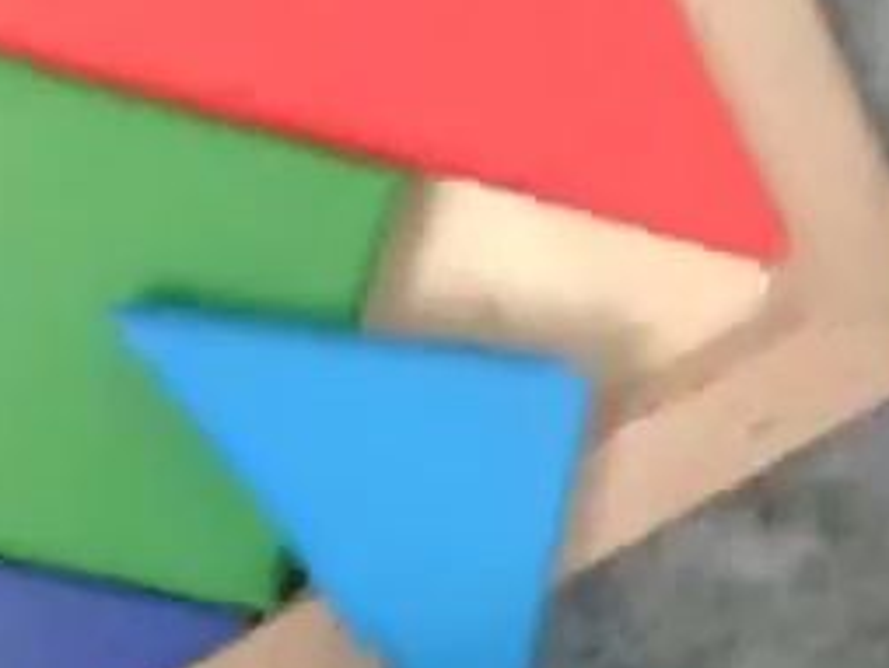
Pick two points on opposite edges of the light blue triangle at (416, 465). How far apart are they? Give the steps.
True size ≈ 2.4 cm
Opposite edges: (301, 560), (550, 357)
Size in pixels = √((550 − 301)² + (560 − 357)²) = 321 px
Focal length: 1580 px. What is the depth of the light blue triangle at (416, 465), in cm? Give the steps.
Distance from the camera = focal length × true size ÷ size in pixels = 1580 × 2.4 ÷ 321 = 11.8 cm
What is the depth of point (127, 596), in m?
0.128
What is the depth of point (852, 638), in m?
0.145
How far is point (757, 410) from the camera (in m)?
0.129
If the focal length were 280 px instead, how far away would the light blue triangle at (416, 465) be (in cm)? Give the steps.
Distance from the camera = focal length × true size ÷ size in pixels = 280 × 2.4 ÷ 321 = 2.1 cm
